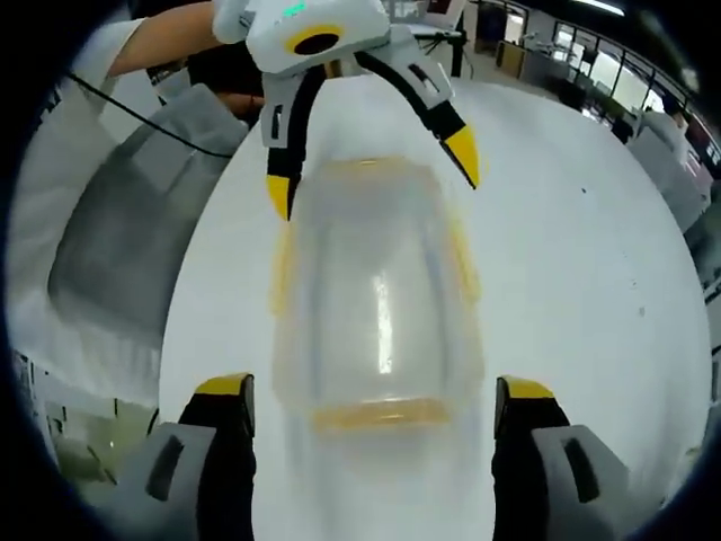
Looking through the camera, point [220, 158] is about 12.7 inches away.
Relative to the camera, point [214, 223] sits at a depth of 10.2 inches.
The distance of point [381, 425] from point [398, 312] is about 3.6 inches.
